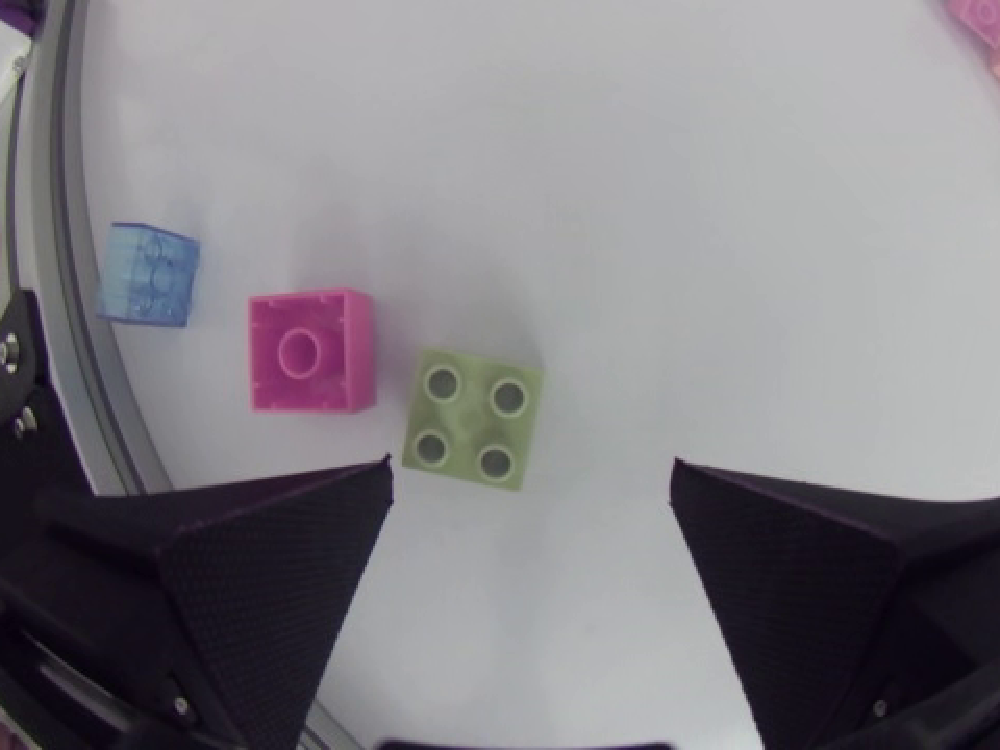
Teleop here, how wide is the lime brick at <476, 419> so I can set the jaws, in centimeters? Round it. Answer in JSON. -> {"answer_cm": 3}
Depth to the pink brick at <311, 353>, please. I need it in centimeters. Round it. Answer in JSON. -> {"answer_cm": 11}
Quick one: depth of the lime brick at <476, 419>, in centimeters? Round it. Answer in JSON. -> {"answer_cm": 11}
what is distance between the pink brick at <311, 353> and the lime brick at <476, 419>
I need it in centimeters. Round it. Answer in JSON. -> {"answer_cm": 5}
